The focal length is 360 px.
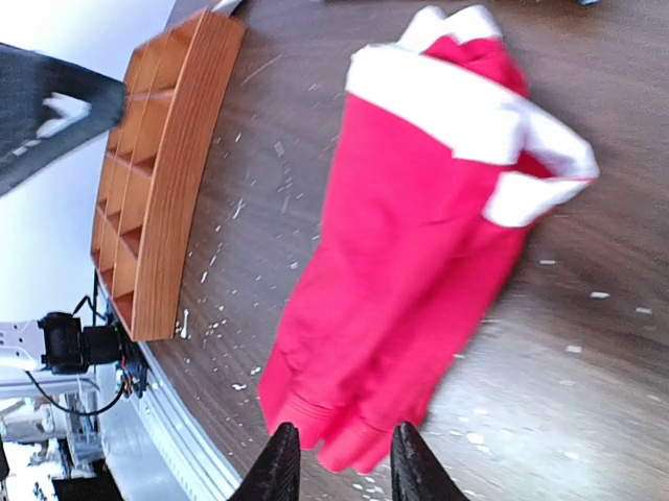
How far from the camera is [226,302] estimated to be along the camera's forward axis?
287mm

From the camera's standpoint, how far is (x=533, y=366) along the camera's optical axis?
0.137 meters

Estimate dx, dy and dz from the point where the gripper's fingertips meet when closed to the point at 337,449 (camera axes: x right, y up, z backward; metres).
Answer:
(-0.003, -0.043, -0.062)

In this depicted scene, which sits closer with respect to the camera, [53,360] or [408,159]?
[408,159]

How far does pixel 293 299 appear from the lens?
198 millimetres

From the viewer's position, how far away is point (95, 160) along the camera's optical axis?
0.523 m

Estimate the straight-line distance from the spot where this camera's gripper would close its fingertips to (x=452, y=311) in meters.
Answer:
0.070

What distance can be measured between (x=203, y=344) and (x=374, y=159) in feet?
0.824

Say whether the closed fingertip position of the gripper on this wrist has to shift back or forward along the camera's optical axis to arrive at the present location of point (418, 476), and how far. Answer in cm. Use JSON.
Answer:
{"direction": "back", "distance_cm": 2.9}

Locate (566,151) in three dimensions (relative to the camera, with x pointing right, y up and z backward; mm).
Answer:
(91, 39, -119)

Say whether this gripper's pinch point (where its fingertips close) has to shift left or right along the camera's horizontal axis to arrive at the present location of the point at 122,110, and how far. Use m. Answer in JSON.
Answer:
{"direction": "left", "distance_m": 0.075}

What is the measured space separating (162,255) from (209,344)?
0.326ft

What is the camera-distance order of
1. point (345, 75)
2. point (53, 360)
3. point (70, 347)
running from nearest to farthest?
point (345, 75) < point (53, 360) < point (70, 347)

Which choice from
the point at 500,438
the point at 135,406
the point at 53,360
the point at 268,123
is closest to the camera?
the point at 500,438

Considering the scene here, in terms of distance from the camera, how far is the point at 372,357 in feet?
0.474

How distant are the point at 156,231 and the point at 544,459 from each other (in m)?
0.344

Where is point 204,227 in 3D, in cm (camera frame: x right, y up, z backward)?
(-12.6, 2.0, -31.6)

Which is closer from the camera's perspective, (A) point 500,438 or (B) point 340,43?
(A) point 500,438

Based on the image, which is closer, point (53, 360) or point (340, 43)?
point (340, 43)

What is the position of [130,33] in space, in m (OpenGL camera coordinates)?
(-0.364, 0.373, -0.467)

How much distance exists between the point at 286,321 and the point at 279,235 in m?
0.073

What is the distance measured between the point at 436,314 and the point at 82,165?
646mm

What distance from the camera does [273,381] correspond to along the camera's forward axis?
0.187 metres

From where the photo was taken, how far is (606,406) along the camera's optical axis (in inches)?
4.43

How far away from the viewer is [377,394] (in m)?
0.147

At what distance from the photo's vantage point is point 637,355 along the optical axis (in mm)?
107

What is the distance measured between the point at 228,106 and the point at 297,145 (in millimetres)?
116
